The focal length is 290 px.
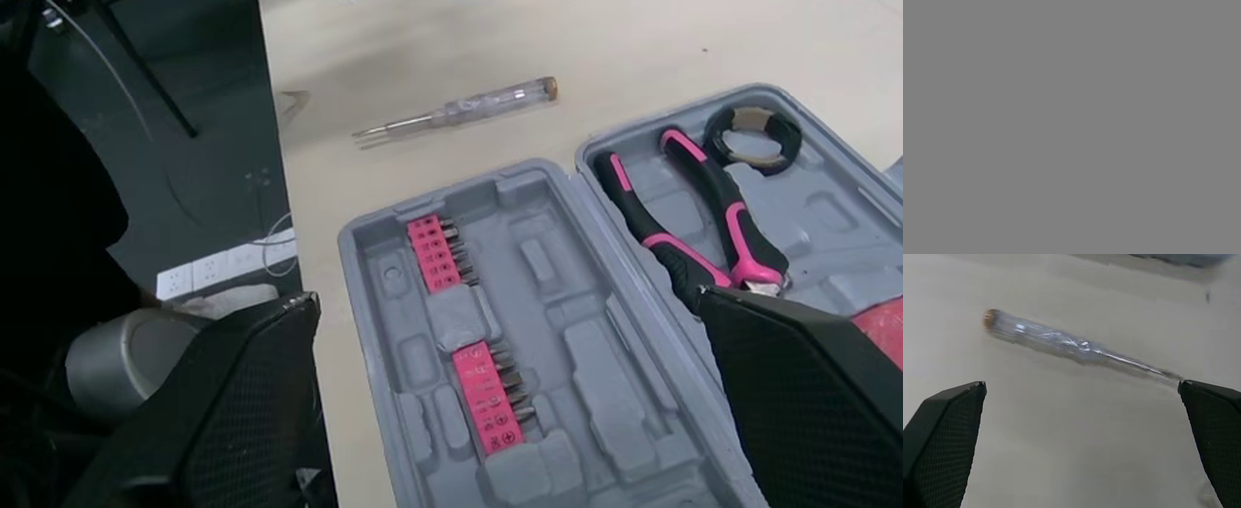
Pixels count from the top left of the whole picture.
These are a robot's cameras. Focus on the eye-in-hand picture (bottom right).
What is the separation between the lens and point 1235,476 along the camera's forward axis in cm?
7.3

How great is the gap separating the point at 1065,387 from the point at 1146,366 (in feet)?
0.17

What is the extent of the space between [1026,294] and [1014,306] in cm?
1.1

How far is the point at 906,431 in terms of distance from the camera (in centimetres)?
6.4

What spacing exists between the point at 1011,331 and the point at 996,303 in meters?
0.02

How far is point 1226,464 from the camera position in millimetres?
77

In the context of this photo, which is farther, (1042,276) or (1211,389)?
(1042,276)

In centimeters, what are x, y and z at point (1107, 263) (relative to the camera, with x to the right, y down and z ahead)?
(2.3, -7.7, 18.6)

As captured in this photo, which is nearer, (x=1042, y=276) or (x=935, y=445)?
(x=935, y=445)

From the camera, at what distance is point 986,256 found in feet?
0.60

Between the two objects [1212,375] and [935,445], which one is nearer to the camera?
[935,445]

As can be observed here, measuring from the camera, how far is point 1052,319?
180 millimetres

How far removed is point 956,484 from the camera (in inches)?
2.93

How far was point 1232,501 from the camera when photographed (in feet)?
0.24

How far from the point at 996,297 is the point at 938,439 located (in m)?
0.14

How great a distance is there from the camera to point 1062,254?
18.6cm

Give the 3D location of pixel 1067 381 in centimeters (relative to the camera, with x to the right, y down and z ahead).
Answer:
(-0.3, 0.0, 17.4)

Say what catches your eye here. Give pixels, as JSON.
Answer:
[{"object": "clear screwdriver", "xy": [1069, 343]}]
